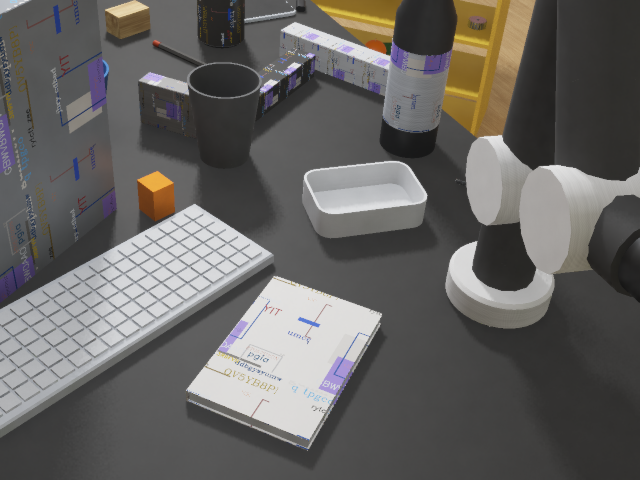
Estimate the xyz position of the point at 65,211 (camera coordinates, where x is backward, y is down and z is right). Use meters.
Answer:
(-0.943, -0.031, -0.275)

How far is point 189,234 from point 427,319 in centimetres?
28.2

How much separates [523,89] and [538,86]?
0.059 feet

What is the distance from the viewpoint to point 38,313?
34.06 inches

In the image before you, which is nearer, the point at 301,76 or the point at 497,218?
the point at 497,218

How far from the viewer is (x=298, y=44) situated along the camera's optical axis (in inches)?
52.31

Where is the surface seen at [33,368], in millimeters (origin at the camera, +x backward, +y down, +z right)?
(-809, 119, -265)

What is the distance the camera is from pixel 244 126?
3.532 feet

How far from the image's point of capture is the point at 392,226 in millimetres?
1033

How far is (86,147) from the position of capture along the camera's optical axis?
937mm

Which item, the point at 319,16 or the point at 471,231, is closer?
the point at 471,231

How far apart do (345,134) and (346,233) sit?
225mm

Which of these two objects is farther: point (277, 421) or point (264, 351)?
point (264, 351)

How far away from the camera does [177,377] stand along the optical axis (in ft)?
2.740

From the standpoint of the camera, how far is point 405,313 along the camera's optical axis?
3.040 feet

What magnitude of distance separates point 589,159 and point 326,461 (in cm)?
34.2

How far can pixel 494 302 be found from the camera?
89.9 cm

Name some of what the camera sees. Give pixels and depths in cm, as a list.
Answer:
- keyboard (115, 307): 88.3 cm
- block (156, 196): 100.0 cm
